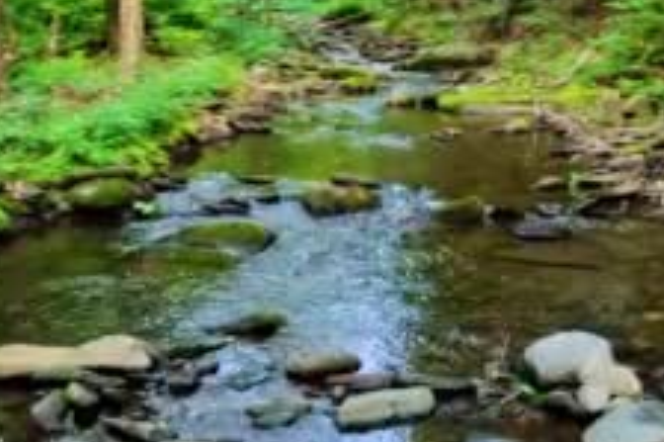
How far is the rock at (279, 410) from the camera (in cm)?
515.2
